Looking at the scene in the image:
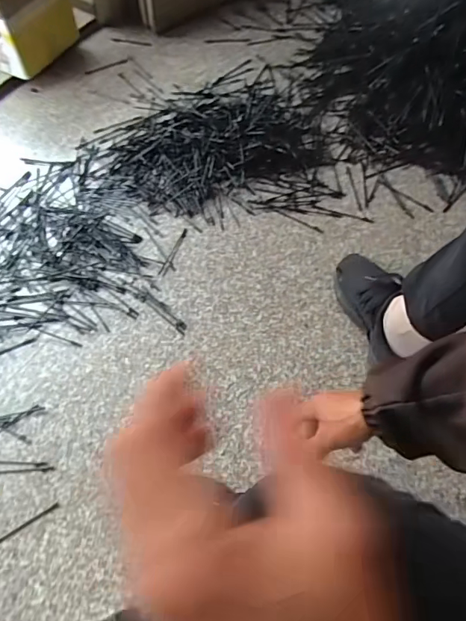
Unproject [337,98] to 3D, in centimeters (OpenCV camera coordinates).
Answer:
(23.0, -47.1, 102.8)

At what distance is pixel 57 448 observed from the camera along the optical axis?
0.653 m

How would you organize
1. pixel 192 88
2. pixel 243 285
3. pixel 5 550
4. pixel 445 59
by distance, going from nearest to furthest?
pixel 5 550, pixel 243 285, pixel 445 59, pixel 192 88

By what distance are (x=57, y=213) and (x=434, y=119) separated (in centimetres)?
78.0

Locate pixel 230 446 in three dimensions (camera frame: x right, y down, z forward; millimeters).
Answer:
(-5, 200, 654)

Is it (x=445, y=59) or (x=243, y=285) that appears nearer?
(x=243, y=285)

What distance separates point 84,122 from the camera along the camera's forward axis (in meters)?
1.005

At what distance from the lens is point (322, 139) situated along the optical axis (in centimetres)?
96.6

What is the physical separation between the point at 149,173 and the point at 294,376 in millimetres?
506

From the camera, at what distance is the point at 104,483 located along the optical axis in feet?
2.095

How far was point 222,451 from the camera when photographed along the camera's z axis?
0.651 meters

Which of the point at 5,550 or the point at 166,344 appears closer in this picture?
the point at 5,550

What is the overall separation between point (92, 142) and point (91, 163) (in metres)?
0.066

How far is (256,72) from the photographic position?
1088 mm

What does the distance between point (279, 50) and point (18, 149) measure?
0.669 m

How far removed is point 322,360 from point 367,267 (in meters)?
0.168

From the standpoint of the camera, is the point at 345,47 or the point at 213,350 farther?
the point at 345,47

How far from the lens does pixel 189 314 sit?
0.768 meters

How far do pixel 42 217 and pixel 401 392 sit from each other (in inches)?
29.17

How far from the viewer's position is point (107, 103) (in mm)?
1025

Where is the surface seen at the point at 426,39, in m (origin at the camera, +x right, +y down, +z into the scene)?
(0.377, -0.535, 0.932)

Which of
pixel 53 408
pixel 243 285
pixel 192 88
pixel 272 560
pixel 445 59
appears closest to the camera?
pixel 272 560

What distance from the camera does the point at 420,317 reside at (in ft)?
1.968
